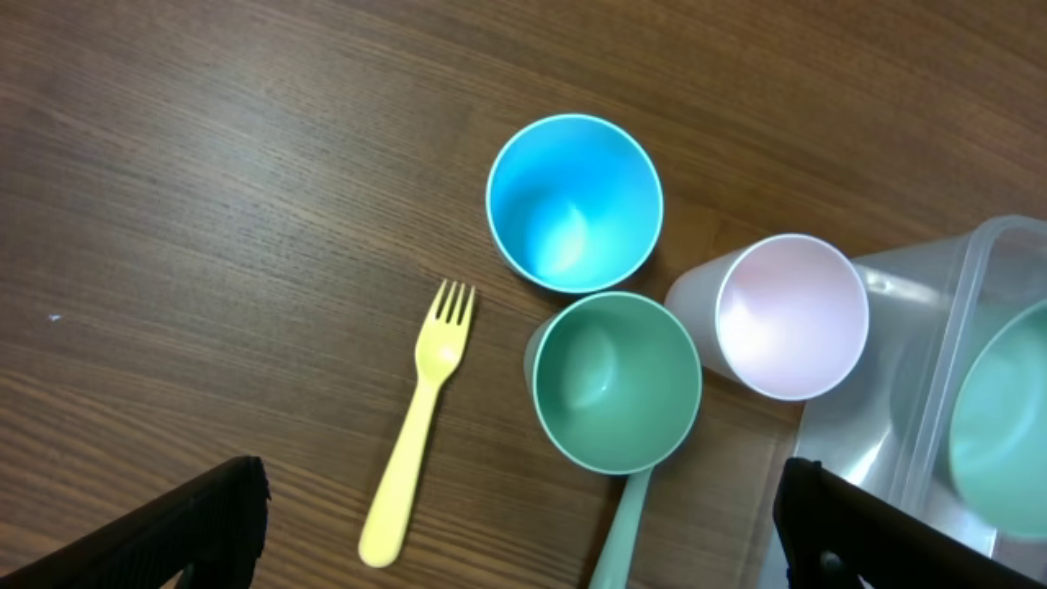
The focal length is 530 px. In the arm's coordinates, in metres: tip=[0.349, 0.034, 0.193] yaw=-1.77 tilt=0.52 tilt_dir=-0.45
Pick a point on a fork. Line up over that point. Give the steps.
Fork: pixel (445, 328)
Where the gripper would land: (470, 370)
Error right in the picture ≈ -0.014 m
Error up in the picture ≈ 0.024 m
Picture right, in the arm's axes = (cos(yaw), sin(yaw)) = (cos(-1.77), sin(-1.77)) = (-0.198, -0.980)
Picture up, in the arm's axes = (-sin(yaw), cos(yaw)) = (0.980, -0.198)
Move = error right * picture right + error up * picture up = -0.014 * (-0.198, -0.980) + 0.024 * (0.980, -0.198) = (0.026, 0.009) m
Target = tip + move = (0.349, 0.034) + (0.026, 0.009) = (0.375, 0.043) m
Distance to move = sqrt(0.026^2 + 0.009^2) = 0.028 m
Already lined up (within 0.02 m)? 0.028 >= 0.02, so no
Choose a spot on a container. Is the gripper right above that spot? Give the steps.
Container: pixel (946, 287)
Where the gripper would land: (470, 370)
Error right in the picture ≈ 0.219 m
Error up in the picture ≈ 0.047 m
Picture right, in the arm's axes = (cos(yaw), sin(yaw)) = (cos(-1.77), sin(-1.77)) = (-0.198, -0.980)
Picture up, in the arm's axes = (-sin(yaw), cos(yaw)) = (0.980, -0.198)
Move = error right * picture right + error up * picture up = 0.219 * (-0.198, -0.980) + 0.047 * (0.980, -0.198) = (0.003, -0.224) m
Target = tip + move = (0.349, 0.034) + (0.003, -0.224) = (0.352, -0.190) m
Distance to move = sqrt(0.003^2 + (-0.224)^2) = 0.224 m
Lined up (within 0.02 m)? 0.224 >= 0.02, so no
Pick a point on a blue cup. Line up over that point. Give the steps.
Blue cup: pixel (576, 206)
Where the gripper would land: (470, 370)
Error right in the picture ≈ 0.058 m
Error up in the picture ≈ 0.094 m
Picture right, in the arm's axes = (cos(yaw), sin(yaw)) = (cos(-1.77), sin(-1.77)) = (-0.198, -0.980)
Picture up, in the arm's axes = (-sin(yaw), cos(yaw)) = (0.980, -0.198)
Move = error right * picture right + error up * picture up = 0.058 * (-0.198, -0.980) + 0.094 * (0.980, -0.198) = (0.081, -0.075) m
Target = tip + move = (0.349, 0.034) + (0.081, -0.075) = (0.430, -0.041) m
Distance to move = sqrt(0.081^2 + (-0.075)^2) = 0.110 m
Already lined up (within 0.02 m)? 0.110 >= 0.02, so no
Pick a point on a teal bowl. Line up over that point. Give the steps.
Teal bowl: pixel (998, 431)
Where the gripper would land: (470, 370)
Error right in the picture ≈ 0.304 m
Error up in the picture ≈ -0.032 m
Picture right, in the arm's axes = (cos(yaw), sin(yaw)) = (cos(-1.77), sin(-1.77)) = (-0.198, -0.980)
Picture up, in the arm's axes = (-sin(yaw), cos(yaw)) = (0.980, -0.198)
Move = error right * picture right + error up * picture up = 0.304 * (-0.198, -0.980) + (-0.032) * (0.980, -0.198) = (-0.092, -0.292) m
Target = tip + move = (0.349, 0.034) + (-0.092, -0.292) = (0.257, -0.258) m
Distance to move = sqrt((-0.092)^2 + (-0.292)^2) = 0.306 m
Already lined up (within 0.02 m)? 0.306 >= 0.02, so no
